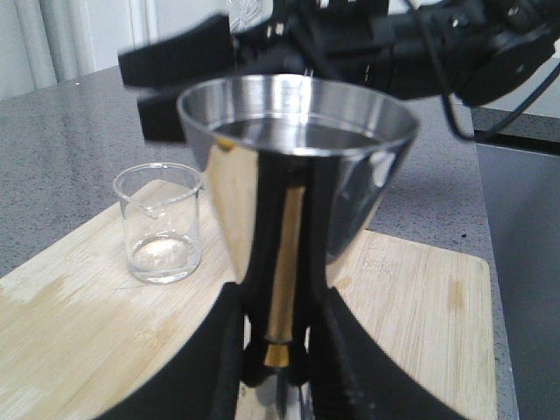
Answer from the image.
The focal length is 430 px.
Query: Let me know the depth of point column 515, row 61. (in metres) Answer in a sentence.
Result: The camera is 0.267 metres from point column 515, row 61.
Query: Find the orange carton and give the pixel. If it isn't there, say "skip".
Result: skip
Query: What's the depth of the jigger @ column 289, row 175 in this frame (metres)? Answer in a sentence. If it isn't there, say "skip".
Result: The jigger @ column 289, row 175 sits about 0.067 metres away.
